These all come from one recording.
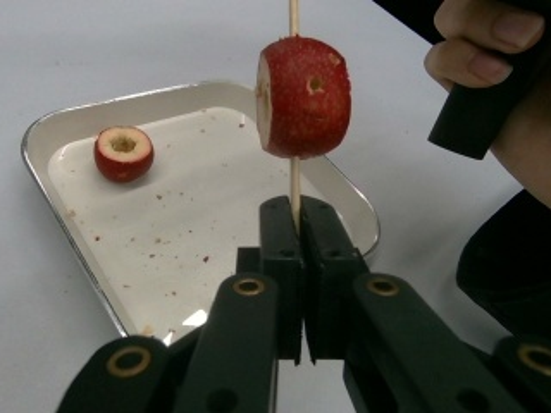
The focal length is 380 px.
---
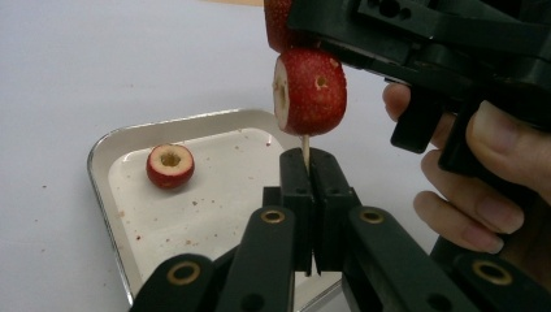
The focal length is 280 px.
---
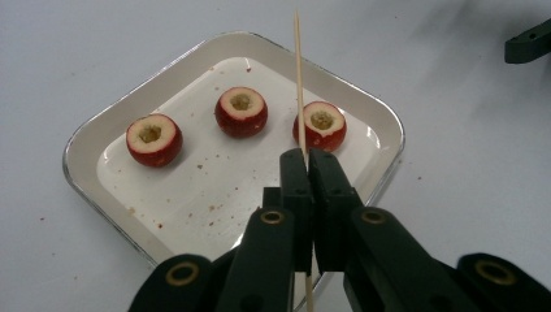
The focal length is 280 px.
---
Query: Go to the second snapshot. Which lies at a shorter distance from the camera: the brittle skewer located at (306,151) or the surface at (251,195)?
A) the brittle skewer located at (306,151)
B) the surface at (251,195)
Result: A
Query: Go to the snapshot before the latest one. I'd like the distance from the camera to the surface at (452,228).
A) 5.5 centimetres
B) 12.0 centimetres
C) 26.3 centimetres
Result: B
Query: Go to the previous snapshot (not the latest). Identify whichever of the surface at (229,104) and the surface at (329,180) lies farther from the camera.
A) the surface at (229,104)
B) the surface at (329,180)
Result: A
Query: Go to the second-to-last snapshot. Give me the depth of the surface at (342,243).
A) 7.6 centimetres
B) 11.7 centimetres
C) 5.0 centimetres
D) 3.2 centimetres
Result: A
